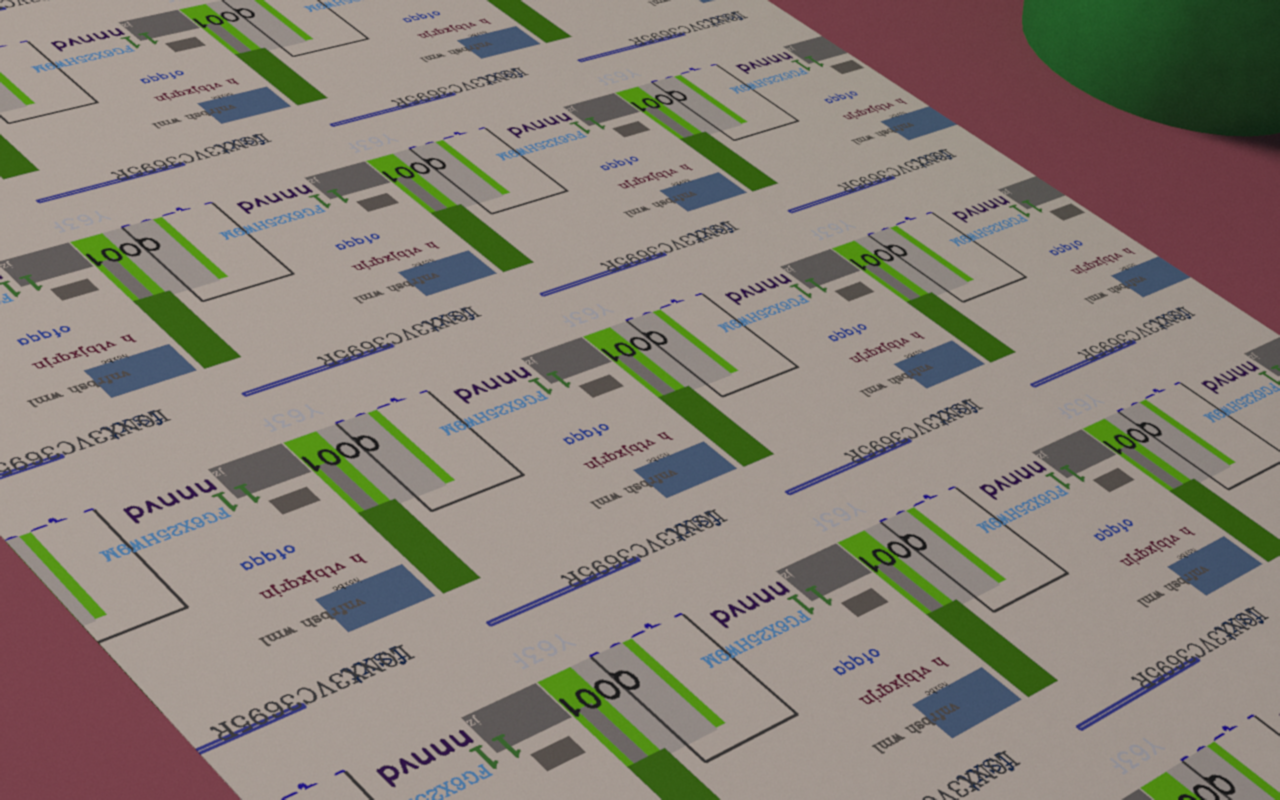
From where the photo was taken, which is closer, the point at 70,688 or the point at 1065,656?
the point at 70,688

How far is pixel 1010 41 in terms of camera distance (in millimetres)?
487

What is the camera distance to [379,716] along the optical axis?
300 mm

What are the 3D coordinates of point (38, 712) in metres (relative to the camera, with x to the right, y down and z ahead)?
(-0.072, 0.037, 0.290)

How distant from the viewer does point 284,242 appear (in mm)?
381

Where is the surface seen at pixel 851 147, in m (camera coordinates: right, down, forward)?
(0.038, -0.046, 0.439)

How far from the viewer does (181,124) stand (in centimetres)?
40.3

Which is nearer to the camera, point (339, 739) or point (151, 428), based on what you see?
point (339, 739)

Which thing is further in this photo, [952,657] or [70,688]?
[952,657]

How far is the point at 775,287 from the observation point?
396 millimetres

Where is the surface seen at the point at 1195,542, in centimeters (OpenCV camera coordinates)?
(8.2, 2.1, 36.1)

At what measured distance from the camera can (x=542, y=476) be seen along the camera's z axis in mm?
345

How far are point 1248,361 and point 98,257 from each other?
18.8 centimetres

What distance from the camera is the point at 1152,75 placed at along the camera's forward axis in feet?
1.521

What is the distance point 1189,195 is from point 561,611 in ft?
0.595

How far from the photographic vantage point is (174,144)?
0.398m

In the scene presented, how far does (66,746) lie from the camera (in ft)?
0.940

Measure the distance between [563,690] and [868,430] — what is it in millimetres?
80

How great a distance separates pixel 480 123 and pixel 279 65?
0.037 metres

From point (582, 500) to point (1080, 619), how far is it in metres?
0.072

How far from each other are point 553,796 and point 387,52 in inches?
7.20
